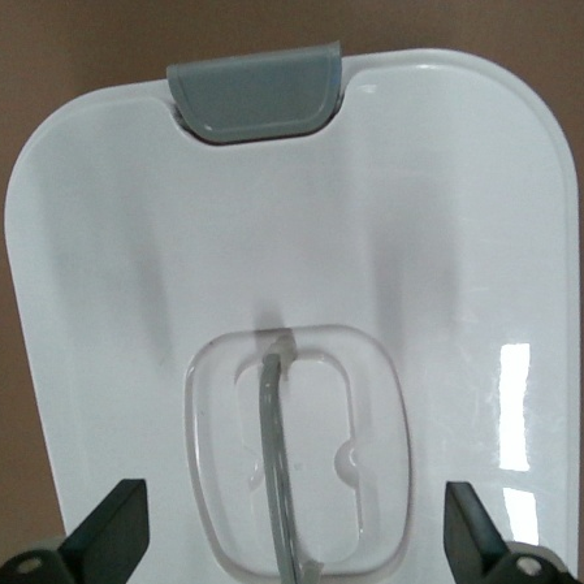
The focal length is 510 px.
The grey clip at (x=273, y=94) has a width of 2.9 centimeters.
